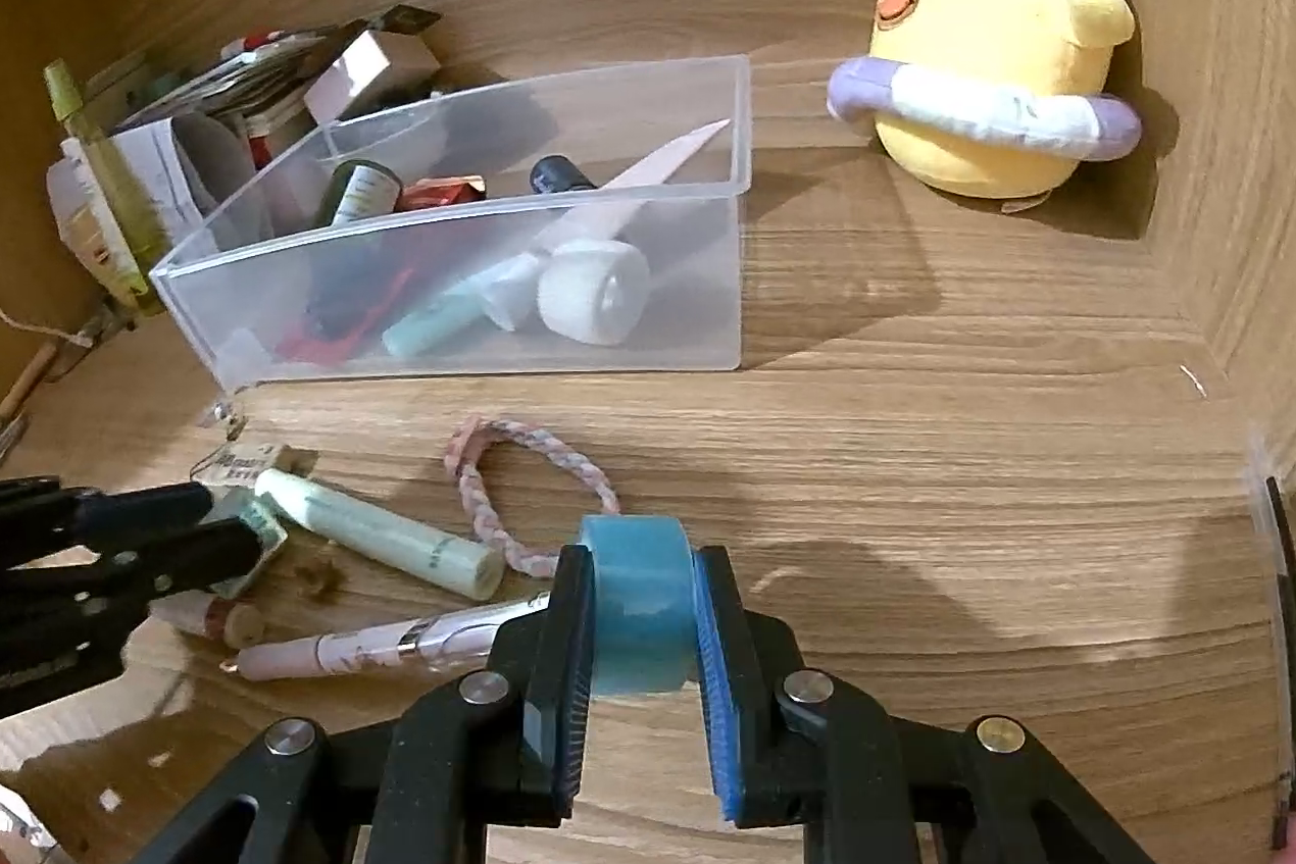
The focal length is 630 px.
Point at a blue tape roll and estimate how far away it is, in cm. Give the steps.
Location: (644, 556)
Edge pixels: (633, 516), (650, 692)
Apparent size = √((650 - 633)² + (692 - 516)²) = 177 px
Physical size ≈ 3.5 cm
Distance = focal length · physical size / apparent size = 630 · 3.5 / 177 = 12.5 cm
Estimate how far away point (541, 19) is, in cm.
36.9
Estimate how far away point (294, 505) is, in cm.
19.2
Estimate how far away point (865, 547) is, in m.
0.164
